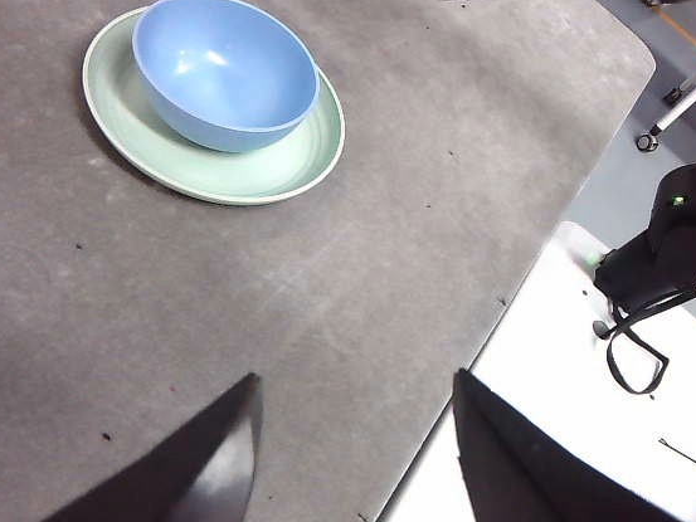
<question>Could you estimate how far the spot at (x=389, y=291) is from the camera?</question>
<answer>447 mm</answer>
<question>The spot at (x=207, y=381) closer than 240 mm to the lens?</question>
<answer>no</answer>
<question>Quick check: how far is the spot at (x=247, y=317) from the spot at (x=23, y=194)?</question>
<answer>162 mm</answer>
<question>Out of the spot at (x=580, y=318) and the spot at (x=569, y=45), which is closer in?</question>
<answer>the spot at (x=580, y=318)</answer>
